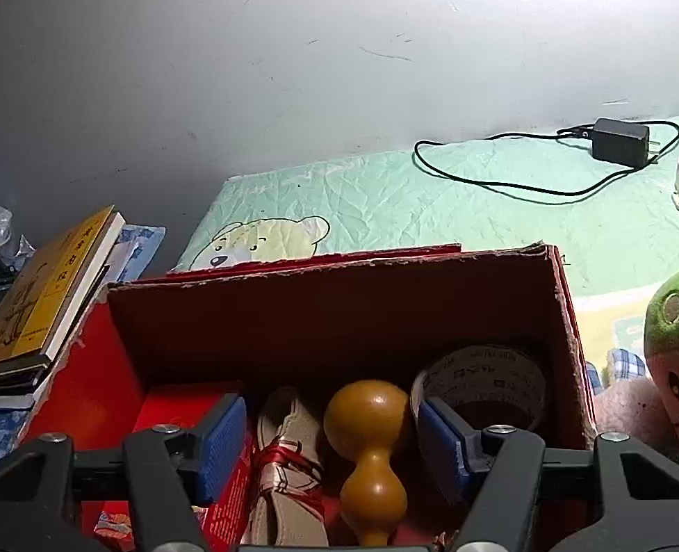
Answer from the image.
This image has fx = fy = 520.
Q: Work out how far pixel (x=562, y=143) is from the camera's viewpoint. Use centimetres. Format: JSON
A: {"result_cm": 58.2}
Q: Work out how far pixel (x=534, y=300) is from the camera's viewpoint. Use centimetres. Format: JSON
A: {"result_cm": 28.9}
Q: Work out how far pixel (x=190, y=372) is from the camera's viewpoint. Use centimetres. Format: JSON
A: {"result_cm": 38.0}
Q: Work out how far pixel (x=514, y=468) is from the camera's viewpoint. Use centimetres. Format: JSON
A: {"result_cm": 8.0}
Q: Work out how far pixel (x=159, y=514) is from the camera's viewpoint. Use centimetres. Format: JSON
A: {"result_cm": 6.6}
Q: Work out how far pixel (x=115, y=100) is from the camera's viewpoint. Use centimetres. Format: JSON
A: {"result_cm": 65.2}
